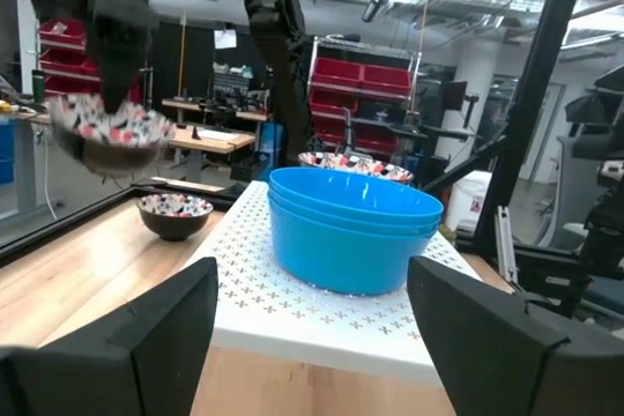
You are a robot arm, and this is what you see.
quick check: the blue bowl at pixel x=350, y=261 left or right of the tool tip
Right.
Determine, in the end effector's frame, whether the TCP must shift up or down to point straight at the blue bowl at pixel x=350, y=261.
Down.
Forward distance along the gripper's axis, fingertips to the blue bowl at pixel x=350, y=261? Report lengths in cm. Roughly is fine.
Approx. 10 centimetres.
